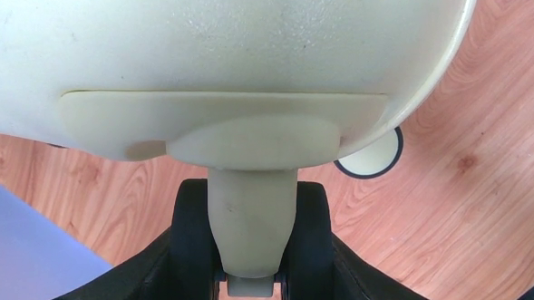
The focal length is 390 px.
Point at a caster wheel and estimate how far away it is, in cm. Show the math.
Position in the image: (305, 275)
Edge pixels: (282, 262), (332, 264)
Size in pixels = √((332 - 282)² + (264 - 262)²) = 50 px
True size ≈ 1.4 cm
Depth = focal length · true size / size in pixels = 390 · 1.4 / 50 = 10.9 cm
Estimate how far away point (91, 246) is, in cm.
50.2
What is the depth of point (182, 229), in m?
0.107
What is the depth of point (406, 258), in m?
0.369
